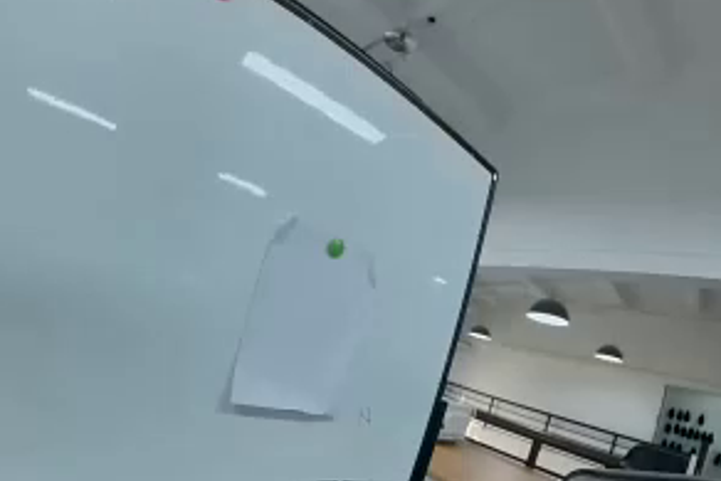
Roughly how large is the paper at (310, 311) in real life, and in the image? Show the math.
Real size: about 29.9 cm
Edges: (283, 409), (333, 231)
Size in pixels = sqrt((333 - 283)^2 + (409 - 231)^2) = 185 px
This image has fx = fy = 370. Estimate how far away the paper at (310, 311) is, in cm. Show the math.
Distance from the camera = focal length * real size / size in pixels = 370 * 29.9 / 185 = 59.8 cm
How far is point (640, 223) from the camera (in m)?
2.276
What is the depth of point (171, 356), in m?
0.469
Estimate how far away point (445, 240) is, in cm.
76.2
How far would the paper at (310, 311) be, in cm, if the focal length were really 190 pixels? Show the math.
Distance from the camera = focal length * real size / size in pixels = 190 * 29.9 / 185 = 30.7 cm
